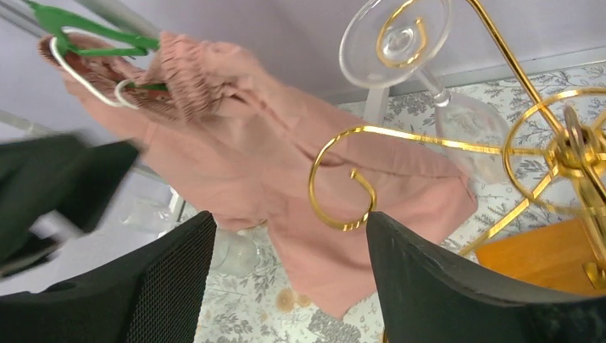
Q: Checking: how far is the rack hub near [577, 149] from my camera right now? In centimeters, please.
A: 15.0
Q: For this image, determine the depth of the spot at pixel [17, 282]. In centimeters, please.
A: 65.8
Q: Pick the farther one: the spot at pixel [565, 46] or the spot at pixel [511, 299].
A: spot at pixel [565, 46]
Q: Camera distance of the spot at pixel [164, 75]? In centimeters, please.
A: 26.1
